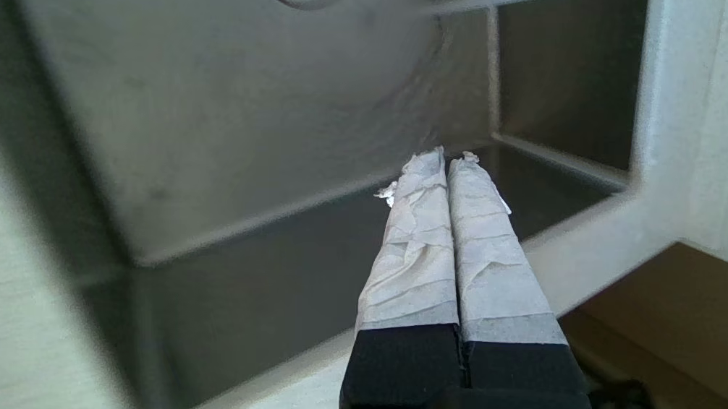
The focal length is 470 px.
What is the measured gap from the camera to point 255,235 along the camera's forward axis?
51.4cm

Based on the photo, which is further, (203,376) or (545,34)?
(545,34)

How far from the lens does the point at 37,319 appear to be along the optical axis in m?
0.249

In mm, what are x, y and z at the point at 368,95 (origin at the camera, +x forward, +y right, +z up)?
(546, 6, 128)

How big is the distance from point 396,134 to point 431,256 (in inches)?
19.54

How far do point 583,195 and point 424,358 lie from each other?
47.3 centimetres

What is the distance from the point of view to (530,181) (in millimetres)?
540

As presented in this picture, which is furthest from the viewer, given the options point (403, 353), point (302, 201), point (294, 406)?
point (302, 201)

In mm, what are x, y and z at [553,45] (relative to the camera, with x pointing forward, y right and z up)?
(521, 218, 184)

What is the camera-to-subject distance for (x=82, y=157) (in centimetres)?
43.0

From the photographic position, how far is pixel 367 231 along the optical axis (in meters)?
0.494

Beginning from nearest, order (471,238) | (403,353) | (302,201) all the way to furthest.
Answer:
(403,353), (471,238), (302,201)

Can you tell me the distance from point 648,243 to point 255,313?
435mm

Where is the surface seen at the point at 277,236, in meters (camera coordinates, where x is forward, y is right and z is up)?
(0.507, -0.091, -0.034)

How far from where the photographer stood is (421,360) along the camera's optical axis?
7.5 cm

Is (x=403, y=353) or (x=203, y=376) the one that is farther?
(x=203, y=376)

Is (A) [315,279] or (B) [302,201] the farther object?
(B) [302,201]

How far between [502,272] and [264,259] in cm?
40.8

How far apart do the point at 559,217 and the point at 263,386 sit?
0.315m

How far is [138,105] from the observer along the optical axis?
442 mm

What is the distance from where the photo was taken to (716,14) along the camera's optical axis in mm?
456

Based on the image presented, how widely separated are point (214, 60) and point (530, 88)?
36.9 cm

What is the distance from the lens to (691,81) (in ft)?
1.542
